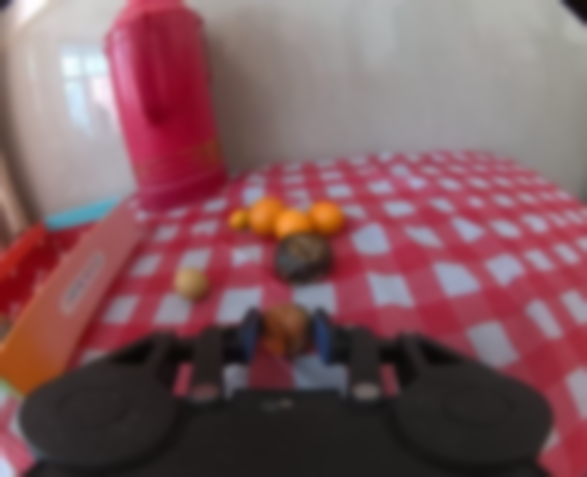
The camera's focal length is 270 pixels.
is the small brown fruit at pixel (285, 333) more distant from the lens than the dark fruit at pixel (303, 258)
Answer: no
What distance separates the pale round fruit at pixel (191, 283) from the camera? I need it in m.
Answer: 0.187 m
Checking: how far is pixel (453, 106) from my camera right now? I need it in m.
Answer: 0.409 m
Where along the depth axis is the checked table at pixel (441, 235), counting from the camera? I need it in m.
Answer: 0.225 m
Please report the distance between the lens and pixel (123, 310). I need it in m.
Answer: 0.197 m
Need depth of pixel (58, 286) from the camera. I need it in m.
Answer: 0.153 m
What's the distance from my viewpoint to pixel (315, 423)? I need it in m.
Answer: 0.048 m
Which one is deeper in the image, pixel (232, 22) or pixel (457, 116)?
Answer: pixel (457, 116)
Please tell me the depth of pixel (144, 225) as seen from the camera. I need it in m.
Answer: 0.330 m
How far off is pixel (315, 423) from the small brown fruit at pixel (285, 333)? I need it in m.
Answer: 0.076 m
